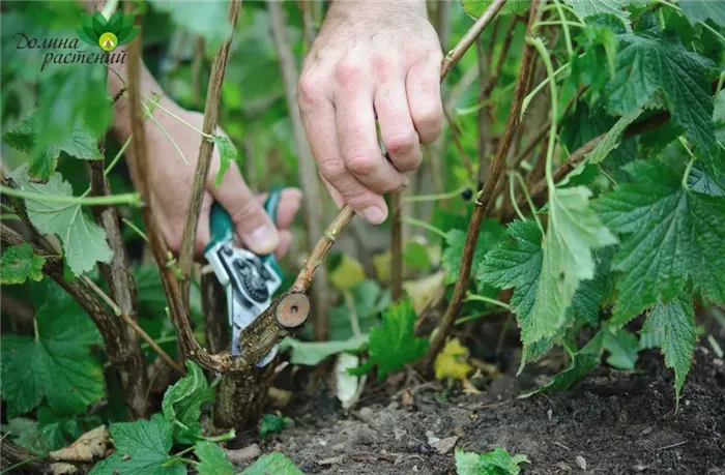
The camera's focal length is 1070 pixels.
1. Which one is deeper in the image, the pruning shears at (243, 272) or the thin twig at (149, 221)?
the pruning shears
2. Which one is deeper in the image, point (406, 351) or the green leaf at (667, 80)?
point (406, 351)
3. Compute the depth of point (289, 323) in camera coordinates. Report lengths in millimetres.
694 millimetres
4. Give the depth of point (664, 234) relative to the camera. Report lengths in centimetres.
61.3 centimetres
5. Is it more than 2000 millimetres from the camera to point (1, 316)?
no
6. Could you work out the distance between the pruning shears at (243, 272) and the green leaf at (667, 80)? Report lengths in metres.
0.328 metres
